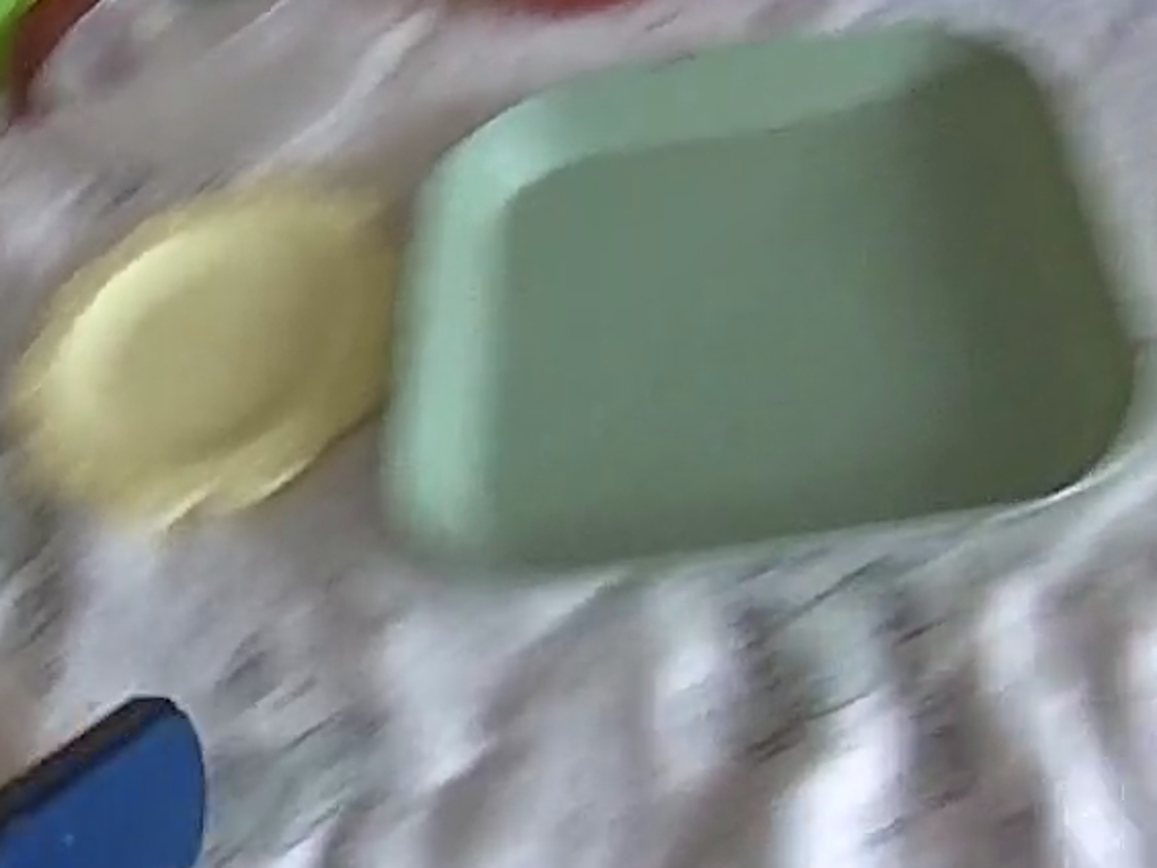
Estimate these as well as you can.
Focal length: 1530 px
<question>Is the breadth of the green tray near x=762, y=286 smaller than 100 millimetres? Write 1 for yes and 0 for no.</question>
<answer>0</answer>
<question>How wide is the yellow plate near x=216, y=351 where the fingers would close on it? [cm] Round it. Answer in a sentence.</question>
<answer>In reality, the yellow plate near x=216, y=351 is 10 centimetres wide.</answer>
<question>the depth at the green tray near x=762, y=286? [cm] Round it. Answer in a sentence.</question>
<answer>Measured from the camera, the green tray near x=762, y=286 is 32 centimetres away.</answer>
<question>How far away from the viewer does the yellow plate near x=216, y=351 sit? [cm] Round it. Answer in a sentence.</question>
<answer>The distance from the camera to the yellow plate near x=216, y=351 is 34 centimetres.</answer>
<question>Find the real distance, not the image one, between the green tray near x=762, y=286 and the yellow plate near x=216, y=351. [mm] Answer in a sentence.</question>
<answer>The distance of the green tray near x=762, y=286 from the yellow plate near x=216, y=351 is about 125 millimetres.</answer>
